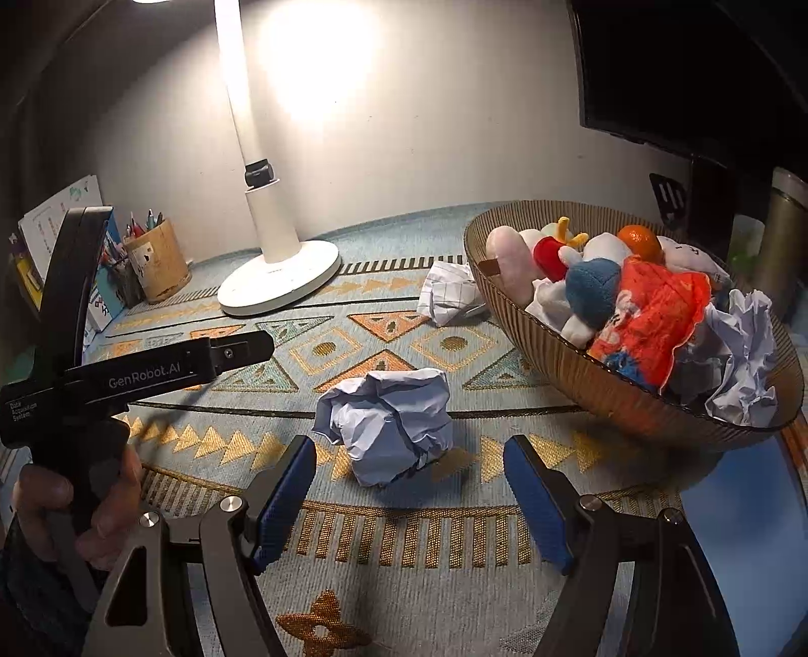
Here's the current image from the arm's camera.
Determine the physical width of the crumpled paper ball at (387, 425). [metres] Around 0.07 metres, I'd say.
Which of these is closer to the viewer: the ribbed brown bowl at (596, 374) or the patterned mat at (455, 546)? I'd say the ribbed brown bowl.
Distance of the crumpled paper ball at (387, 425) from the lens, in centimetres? The crumpled paper ball at (387, 425) sits about 13 centimetres away.
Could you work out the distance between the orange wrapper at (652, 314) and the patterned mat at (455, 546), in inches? Roughly 6 inches.
